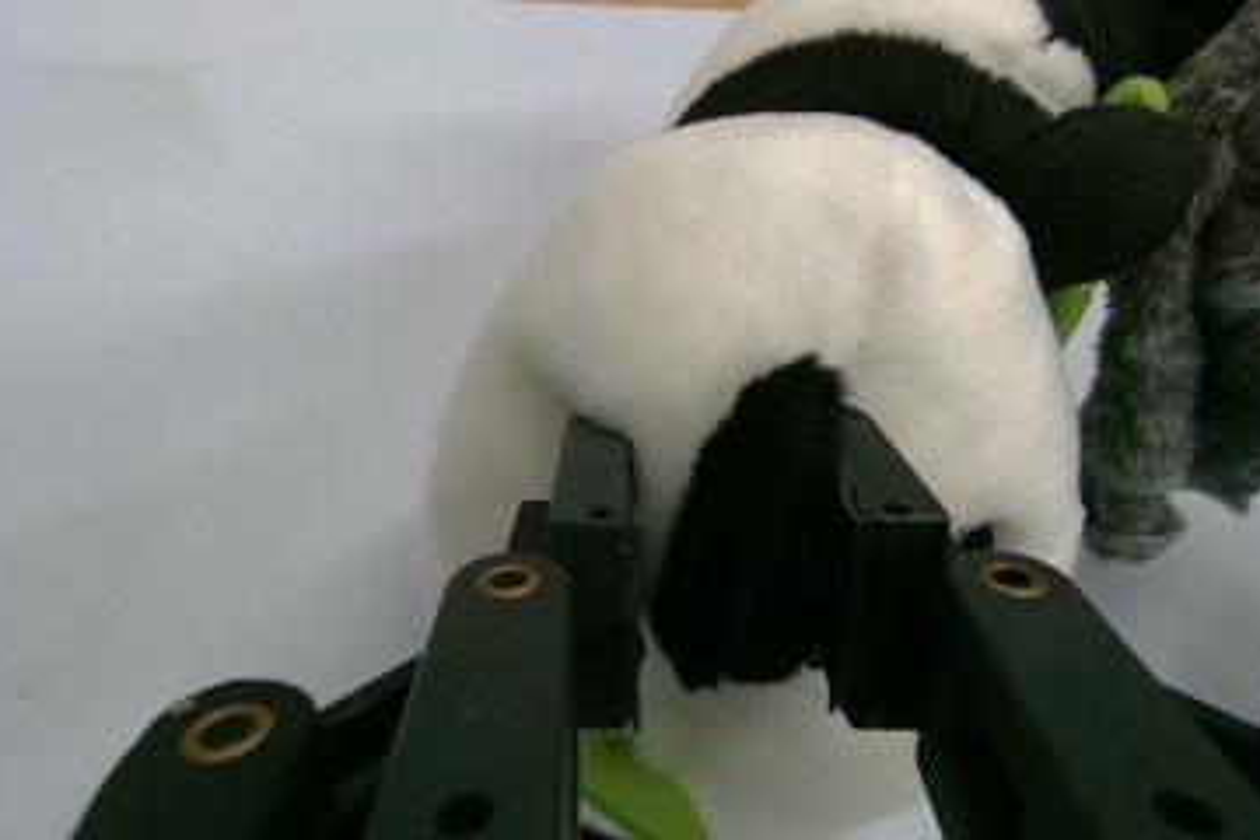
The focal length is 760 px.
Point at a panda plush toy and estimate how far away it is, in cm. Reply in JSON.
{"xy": [799, 264], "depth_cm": 9.1}
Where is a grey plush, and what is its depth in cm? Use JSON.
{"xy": [1237, 407], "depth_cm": 20.0}
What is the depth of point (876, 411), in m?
0.10
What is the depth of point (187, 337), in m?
0.18
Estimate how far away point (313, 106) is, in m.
0.24
